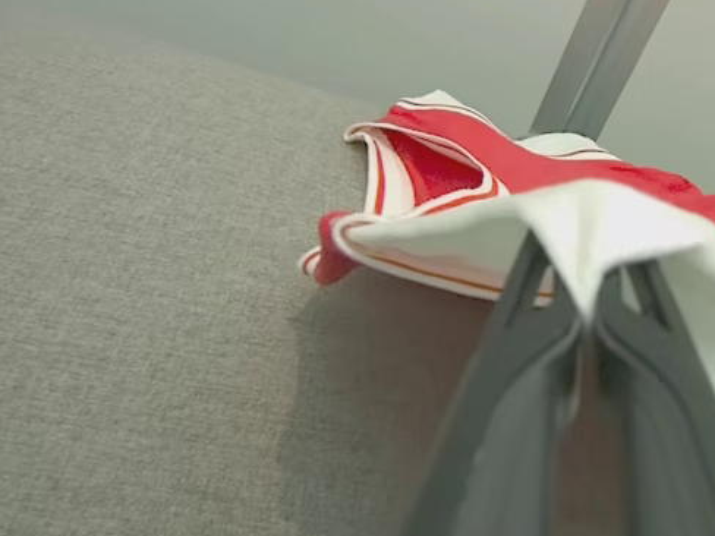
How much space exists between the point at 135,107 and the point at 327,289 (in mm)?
136

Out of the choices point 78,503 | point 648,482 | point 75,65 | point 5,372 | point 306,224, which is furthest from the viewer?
point 75,65

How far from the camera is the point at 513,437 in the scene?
6.7 centimetres

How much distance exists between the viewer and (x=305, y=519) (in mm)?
215

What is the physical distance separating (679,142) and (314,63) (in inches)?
15.45

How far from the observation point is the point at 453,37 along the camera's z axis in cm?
67.8

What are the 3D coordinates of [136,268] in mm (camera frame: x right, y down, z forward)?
(-72, -1, 272)

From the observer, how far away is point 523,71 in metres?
0.689

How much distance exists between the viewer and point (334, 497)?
0.221 metres

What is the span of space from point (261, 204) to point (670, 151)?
1.848ft

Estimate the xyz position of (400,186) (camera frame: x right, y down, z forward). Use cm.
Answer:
(2.0, -3.8, 33.6)

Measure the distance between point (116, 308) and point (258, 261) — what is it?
51 millimetres

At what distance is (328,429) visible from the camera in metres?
0.237

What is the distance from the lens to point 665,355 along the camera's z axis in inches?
2.80

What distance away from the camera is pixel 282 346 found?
25.8 centimetres

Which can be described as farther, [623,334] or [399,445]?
[399,445]

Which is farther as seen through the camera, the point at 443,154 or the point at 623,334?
the point at 443,154

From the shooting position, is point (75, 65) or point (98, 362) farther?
point (75, 65)

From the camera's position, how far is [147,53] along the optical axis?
40.3 centimetres

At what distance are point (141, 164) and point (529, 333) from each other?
0.869 ft

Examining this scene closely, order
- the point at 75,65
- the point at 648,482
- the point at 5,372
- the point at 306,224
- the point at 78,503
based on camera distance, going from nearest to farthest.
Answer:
the point at 648,482, the point at 78,503, the point at 5,372, the point at 306,224, the point at 75,65

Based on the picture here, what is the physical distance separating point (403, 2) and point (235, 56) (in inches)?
6.76

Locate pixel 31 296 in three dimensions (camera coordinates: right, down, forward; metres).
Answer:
(-0.097, 0.007, 0.255)
